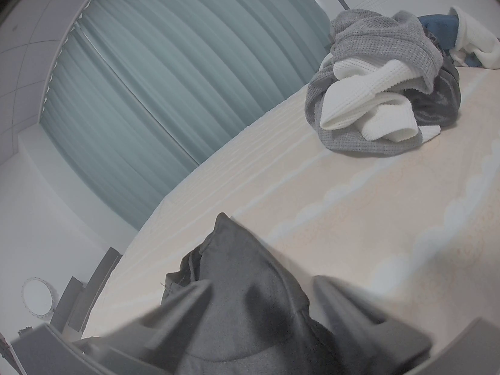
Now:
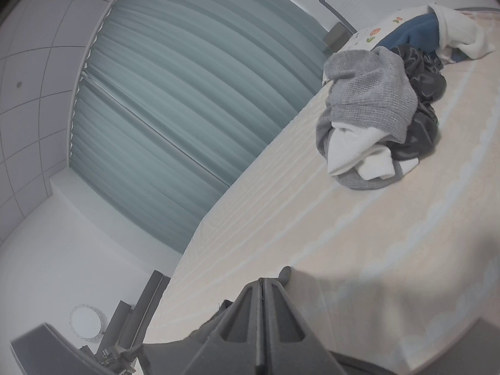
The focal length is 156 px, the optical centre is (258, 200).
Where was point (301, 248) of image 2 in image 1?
[267, 229]
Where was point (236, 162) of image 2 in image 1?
[212, 142]
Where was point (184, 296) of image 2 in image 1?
[127, 278]
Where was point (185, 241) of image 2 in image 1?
[144, 219]
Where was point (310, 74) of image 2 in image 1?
[307, 66]
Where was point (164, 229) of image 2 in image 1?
[125, 204]
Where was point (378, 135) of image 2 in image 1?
[401, 71]
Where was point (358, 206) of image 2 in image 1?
[360, 176]
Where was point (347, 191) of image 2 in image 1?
[341, 159]
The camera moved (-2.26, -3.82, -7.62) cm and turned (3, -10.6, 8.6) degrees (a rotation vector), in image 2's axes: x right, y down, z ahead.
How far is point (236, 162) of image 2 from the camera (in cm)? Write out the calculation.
In image 1: (212, 142)
Lens distortion: small
Without the rotation = (212, 142) rotated by (-3, 10.6, -8.6) degrees = (235, 158)
Shift in y = 158 - 162 = -4 px, too small to triangulate
Depth ≈ 151.7 cm
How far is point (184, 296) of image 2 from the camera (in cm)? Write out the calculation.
In image 1: (127, 278)
Lens distortion: too large to triangulate
Depth ≈ 53.7 cm
